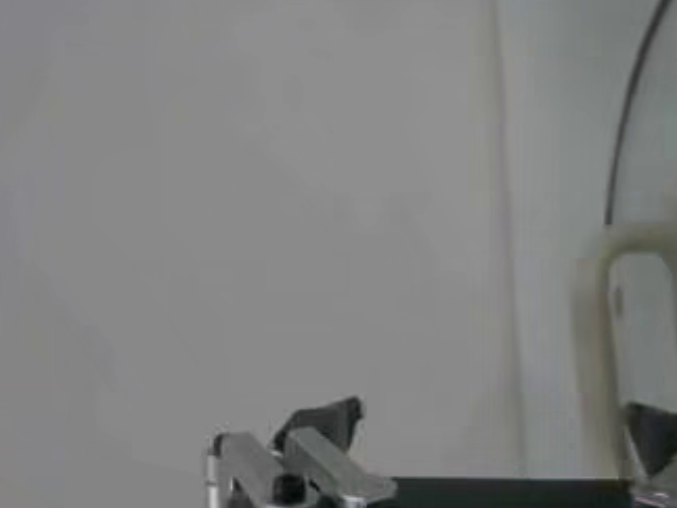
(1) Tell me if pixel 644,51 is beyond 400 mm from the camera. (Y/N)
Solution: N
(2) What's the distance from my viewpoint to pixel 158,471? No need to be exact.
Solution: About 540 mm from the camera.
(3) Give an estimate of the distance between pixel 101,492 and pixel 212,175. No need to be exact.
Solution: Around 244 mm, point to point.
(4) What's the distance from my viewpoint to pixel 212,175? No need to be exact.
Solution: I'd estimate 533 mm.
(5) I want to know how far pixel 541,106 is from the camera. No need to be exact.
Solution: Depth: 414 mm.
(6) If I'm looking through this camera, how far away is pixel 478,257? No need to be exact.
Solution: It's roughly 523 mm from the lens.
